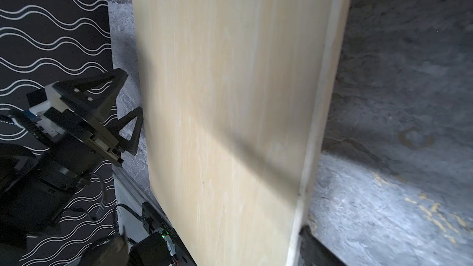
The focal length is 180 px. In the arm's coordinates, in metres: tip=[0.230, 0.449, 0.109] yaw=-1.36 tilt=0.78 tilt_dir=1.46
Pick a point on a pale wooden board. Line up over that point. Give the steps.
Pale wooden board: pixel (238, 54)
Going straight down, the gripper lands at: (257, 209)
Offset right in the picture ≈ -0.021 m
Offset up in the picture ≈ 0.100 m
Picture right, in the arm's axes = (cos(yaw), sin(yaw)) = (cos(-1.36), sin(-1.36)) = (0.209, -0.978)
Picture up, in the arm's axes = (-sin(yaw), cos(yaw)) = (0.978, 0.209)
Move = offset right × picture right + offset up × picture up = -0.021 × (0.209, -0.978) + 0.100 × (0.978, 0.209) = (0.093, 0.041) m
Target = tip + move = (0.230, 0.449) + (0.093, 0.041) = (0.323, 0.490) m
Length of the move = √(0.093² + 0.041²) = 0.102 m
Lined up to begin with (within 0.02 m)? 0.102 ≥ 0.02, so no
